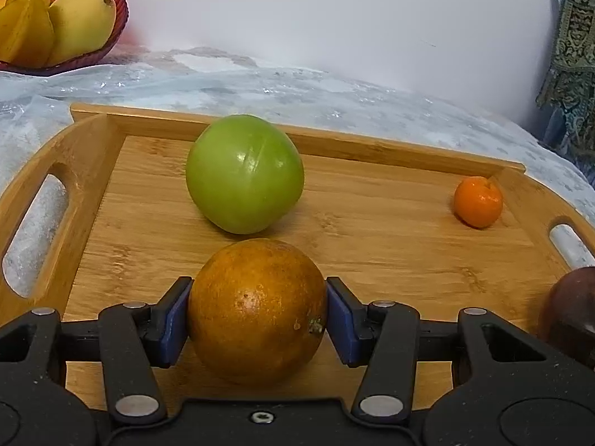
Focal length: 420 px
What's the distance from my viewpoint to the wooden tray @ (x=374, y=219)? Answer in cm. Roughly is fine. Depth: 26 cm.
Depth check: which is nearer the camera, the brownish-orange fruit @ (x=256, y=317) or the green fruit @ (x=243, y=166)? The brownish-orange fruit, by the look of it.
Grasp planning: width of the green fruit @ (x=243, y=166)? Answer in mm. I'd put it at 57 mm.
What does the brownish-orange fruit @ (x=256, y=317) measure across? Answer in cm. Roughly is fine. The brownish-orange fruit @ (x=256, y=317): about 4 cm.
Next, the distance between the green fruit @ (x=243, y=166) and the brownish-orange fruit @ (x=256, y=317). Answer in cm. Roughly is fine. ~9 cm
